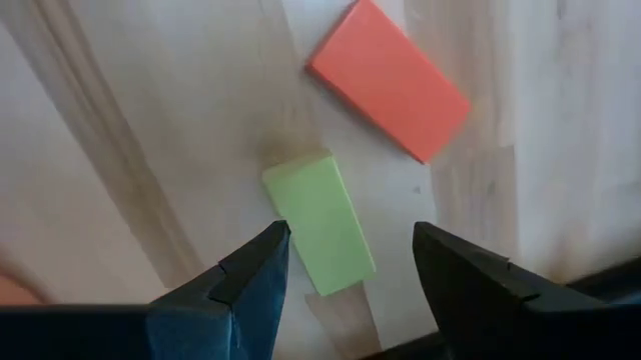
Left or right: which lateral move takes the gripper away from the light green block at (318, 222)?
right
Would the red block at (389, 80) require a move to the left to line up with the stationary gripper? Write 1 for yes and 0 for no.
1
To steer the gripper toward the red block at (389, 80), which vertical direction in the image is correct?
up
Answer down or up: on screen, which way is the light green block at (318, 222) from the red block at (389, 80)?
down
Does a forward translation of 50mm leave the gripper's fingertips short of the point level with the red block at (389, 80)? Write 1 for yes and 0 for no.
0
